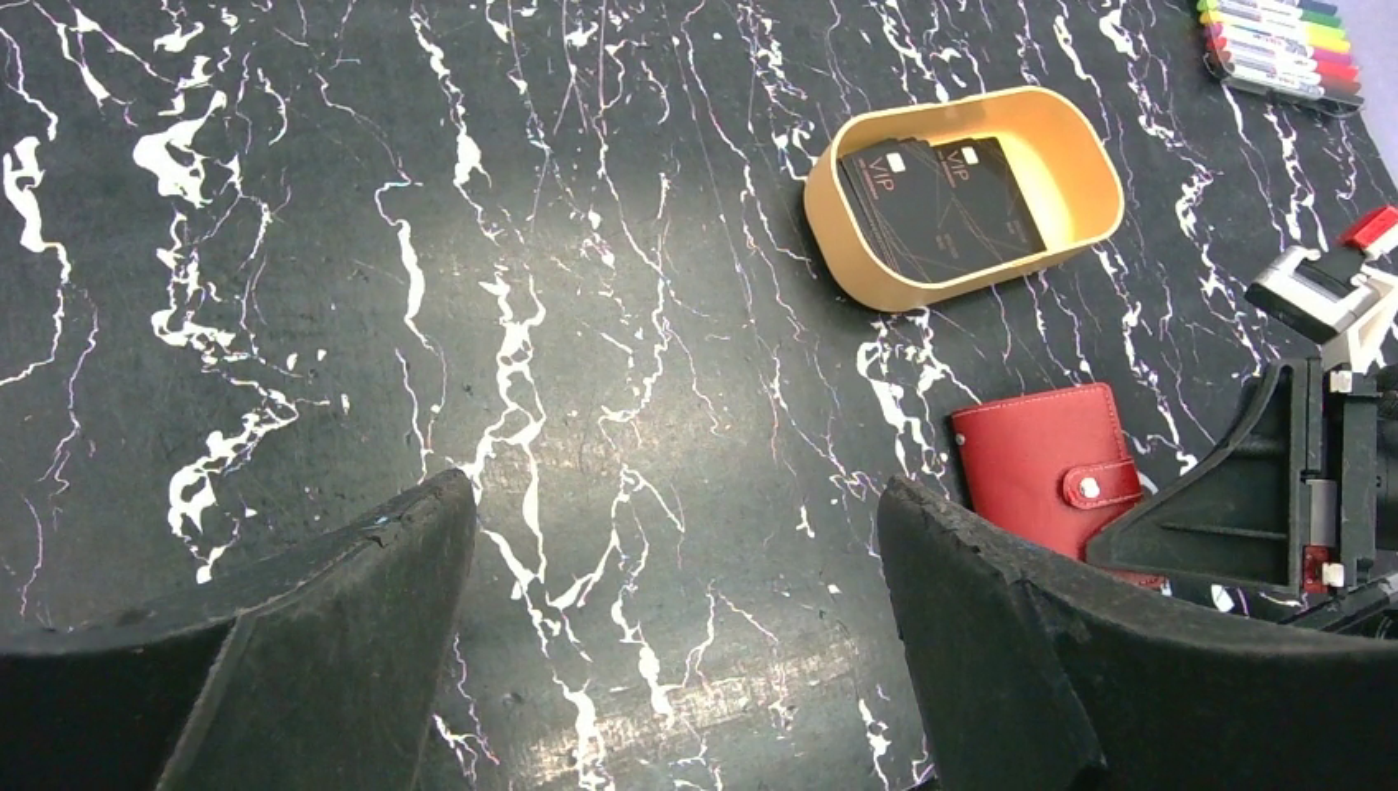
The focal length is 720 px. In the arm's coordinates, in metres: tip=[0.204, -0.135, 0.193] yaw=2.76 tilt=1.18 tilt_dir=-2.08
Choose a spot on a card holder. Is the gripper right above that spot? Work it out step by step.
Card holder: pixel (1041, 444)
Where the gripper would land: (560, 553)
Gap right in the image ≈ 0.241 m
Gap up in the image ≈ 0.059 m
Image right, in the arm's axes = (cos(yaw), sin(yaw)) = (cos(2.76), sin(2.76)) = (-0.928, 0.372)
Image up, in the arm's axes = (-sin(yaw), cos(yaw)) = (-0.372, -0.928)
Move = gap right × image right + gap up × image up = 0.241 × (-0.928, 0.372) + 0.059 × (-0.372, -0.928) = (-0.246, 0.035) m
New position = tip + move = (0.204, -0.135) + (-0.246, 0.035) = (-0.042, -0.100) m
Distance to move = √((-0.246)² + 0.035²) = 0.248 m
Lined up (within 0.02 m)? 0.248 ≥ 0.02, so no
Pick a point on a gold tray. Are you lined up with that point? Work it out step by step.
Gold tray: pixel (1065, 173)
Where the gripper would land: (560, 553)
Gap right in the image ≈ 0.296 m
Gap up in the image ≈ 0.235 m
Image right, in the arm's axes = (cos(yaw), sin(yaw)) = (cos(2.76), sin(2.76)) = (-0.928, 0.372)
Image up, in the arm's axes = (-sin(yaw), cos(yaw)) = (-0.372, -0.928)
Move = gap right × image right + gap up × image up = 0.296 × (-0.928, 0.372) + 0.235 × (-0.372, -0.928) = (-0.362, -0.108) m
New position = tip + move = (0.204, -0.135) + (-0.362, -0.108) = (-0.158, -0.243) m
Distance to move = √((-0.362)² + (-0.108)²) = 0.378 m
Lined up (within 0.02 m)? 0.378 ≥ 0.02, so no
